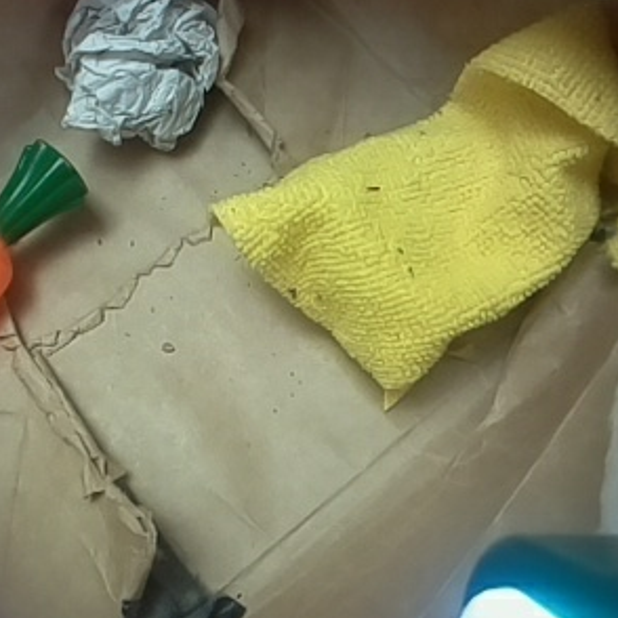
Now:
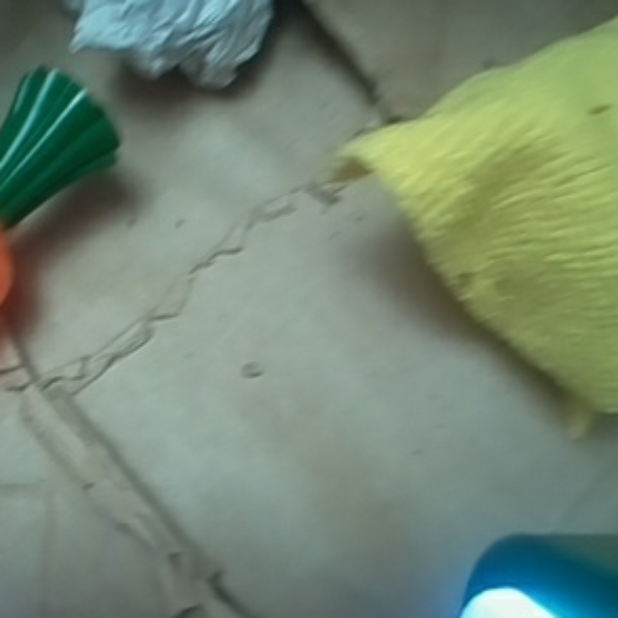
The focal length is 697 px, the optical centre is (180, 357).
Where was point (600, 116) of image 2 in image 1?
[374, 193]
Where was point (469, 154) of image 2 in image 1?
[279, 215]
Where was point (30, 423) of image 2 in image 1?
[17, 372]
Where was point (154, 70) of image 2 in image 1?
[115, 141]
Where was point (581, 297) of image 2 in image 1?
[358, 309]
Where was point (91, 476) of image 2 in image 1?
[51, 407]
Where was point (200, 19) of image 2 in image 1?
[146, 109]
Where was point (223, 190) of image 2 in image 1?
[165, 222]
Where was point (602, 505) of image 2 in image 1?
[392, 456]
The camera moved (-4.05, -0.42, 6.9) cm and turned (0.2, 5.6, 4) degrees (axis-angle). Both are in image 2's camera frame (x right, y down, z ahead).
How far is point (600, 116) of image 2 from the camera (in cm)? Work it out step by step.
Match in image 1: (374, 193)
Lens distortion: too large to triangulate
Depth by eye ≈ 11.0 cm
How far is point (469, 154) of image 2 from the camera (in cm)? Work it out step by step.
Match in image 1: (279, 215)
Lens distortion: small
Corrected for the turn = (279, 215) rotated by (-0.2, -5.6, -4) degrees = (200, 215)
Parallax in x = 200 - 469 = -269 px
Pixels from centre = 200 - 180 = 20 px
Depth = (focal length · move right - pixels from centre · move ahead) / parallax = (697 · (-4.05) - 20 · 6.9) / (-269) = (-2822.85 - 138) / (-269) = -2960.85 / (-269) = 11.0 cm
